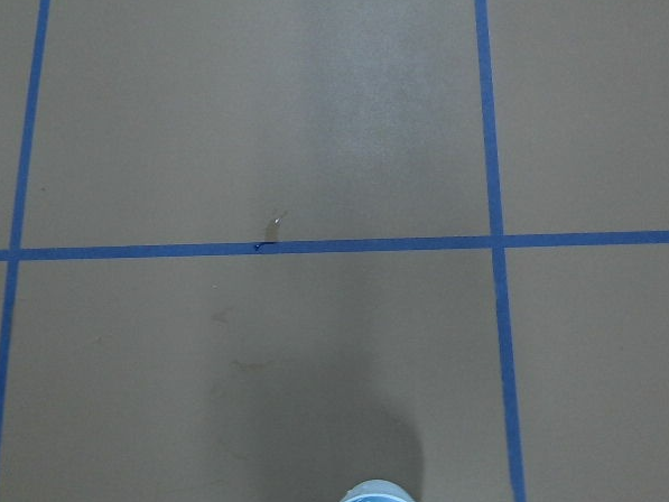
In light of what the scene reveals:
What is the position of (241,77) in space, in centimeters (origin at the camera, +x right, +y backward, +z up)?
(-8.2, -45.8, 15.3)

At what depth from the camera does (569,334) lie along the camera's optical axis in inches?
15.51

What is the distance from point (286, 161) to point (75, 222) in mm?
188

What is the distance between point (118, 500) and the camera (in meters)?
0.396

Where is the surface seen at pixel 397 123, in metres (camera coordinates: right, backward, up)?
(0.053, -0.438, 0.108)

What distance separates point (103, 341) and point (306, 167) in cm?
21.9

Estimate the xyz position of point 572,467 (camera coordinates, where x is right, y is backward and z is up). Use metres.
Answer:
(0.173, -0.375, -0.158)

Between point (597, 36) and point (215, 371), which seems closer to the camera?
point (215, 371)

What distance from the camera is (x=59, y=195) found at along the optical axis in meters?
0.449

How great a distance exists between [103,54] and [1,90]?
10.0 centimetres

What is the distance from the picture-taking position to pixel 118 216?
1.446 feet

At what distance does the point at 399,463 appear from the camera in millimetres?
385

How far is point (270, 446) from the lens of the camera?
395 millimetres

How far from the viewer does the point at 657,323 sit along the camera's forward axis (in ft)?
1.281

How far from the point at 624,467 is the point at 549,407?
0.066m

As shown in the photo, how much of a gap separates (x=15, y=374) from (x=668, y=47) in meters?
0.607

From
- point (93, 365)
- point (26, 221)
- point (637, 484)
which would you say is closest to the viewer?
point (637, 484)

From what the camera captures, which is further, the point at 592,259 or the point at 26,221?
the point at 26,221

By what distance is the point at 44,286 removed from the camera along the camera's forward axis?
43.4cm

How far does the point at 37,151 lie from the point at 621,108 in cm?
50.2

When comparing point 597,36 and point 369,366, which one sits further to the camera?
point 597,36

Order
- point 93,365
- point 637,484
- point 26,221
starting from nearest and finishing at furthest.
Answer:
1. point 637,484
2. point 93,365
3. point 26,221

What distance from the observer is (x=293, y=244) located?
0.424 meters
